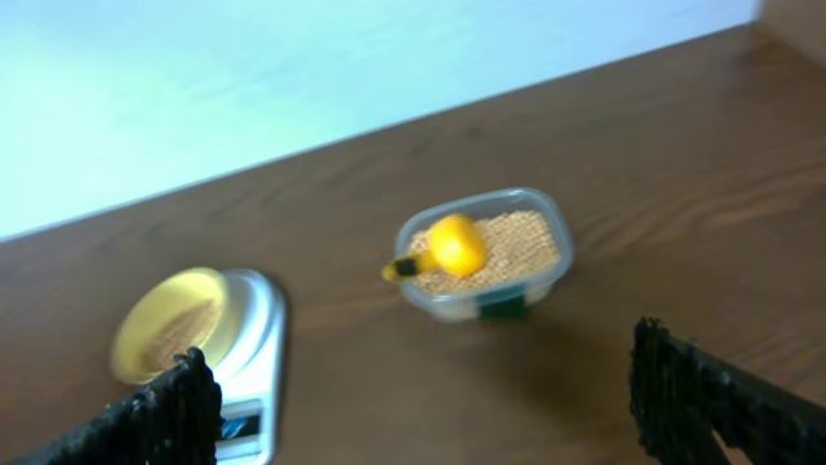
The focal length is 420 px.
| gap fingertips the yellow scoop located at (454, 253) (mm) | 303 |
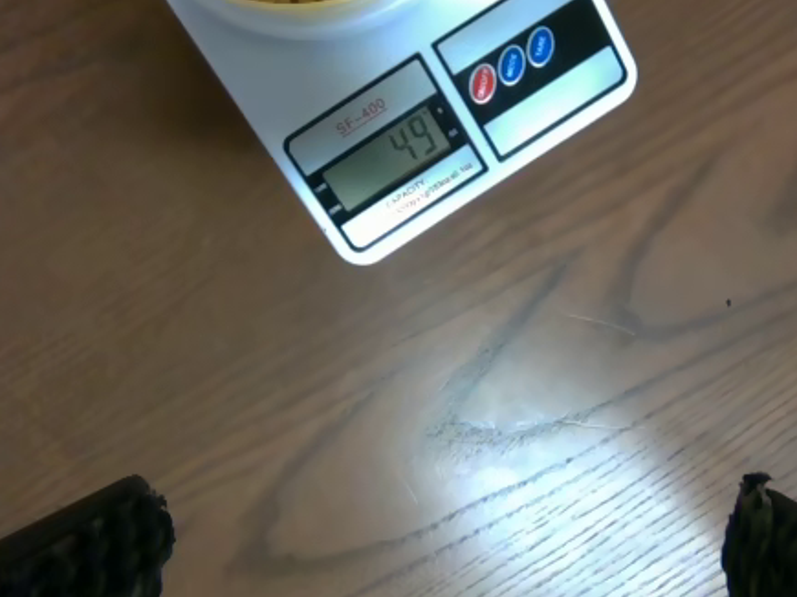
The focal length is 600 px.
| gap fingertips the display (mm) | 186 |
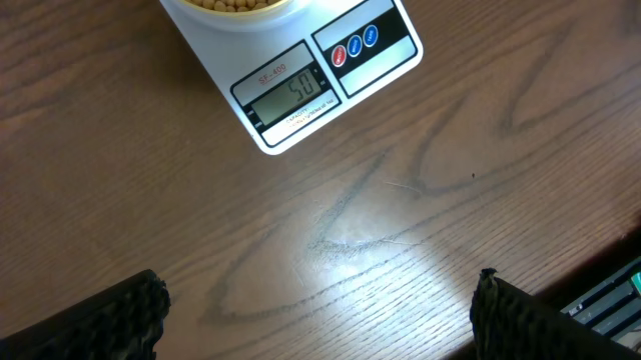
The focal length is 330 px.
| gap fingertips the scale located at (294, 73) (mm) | 190 |
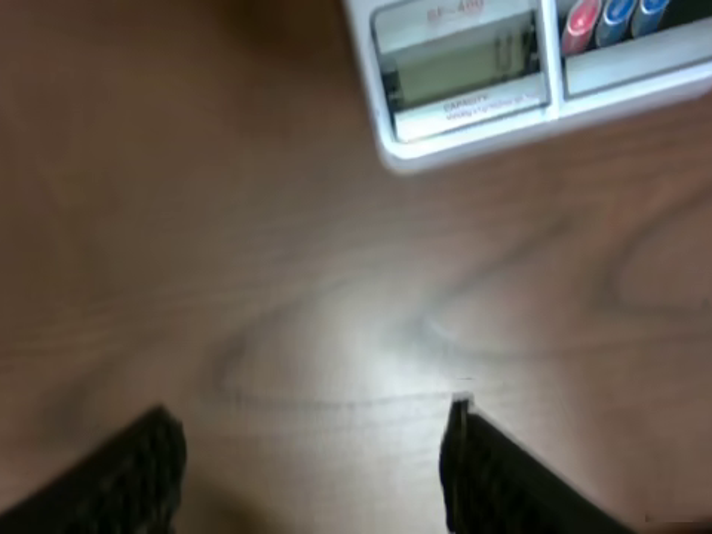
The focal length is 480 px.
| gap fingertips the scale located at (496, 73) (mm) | 171 |
